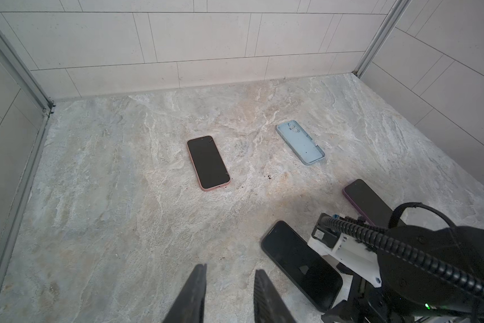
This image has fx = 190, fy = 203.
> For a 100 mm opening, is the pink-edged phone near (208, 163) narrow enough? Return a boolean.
true
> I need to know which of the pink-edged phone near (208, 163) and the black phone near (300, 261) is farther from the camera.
That's the pink-edged phone.
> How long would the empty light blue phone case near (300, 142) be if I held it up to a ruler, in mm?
Maybe 151 mm.
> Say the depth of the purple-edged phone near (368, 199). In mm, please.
Looks like 450 mm.
